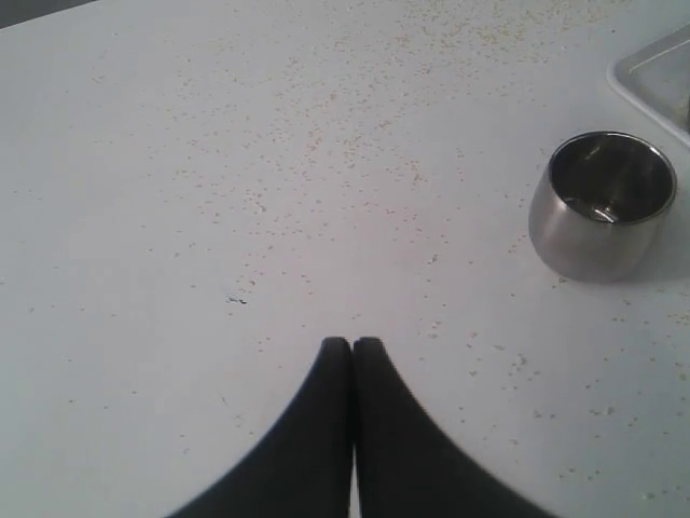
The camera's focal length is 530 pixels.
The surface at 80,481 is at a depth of 12.7 in.
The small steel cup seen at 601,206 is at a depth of 13.7 in.
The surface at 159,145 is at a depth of 18.6 in.
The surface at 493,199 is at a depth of 15.3 in.
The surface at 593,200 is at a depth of 13.6 in.
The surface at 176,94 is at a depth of 20.0 in.
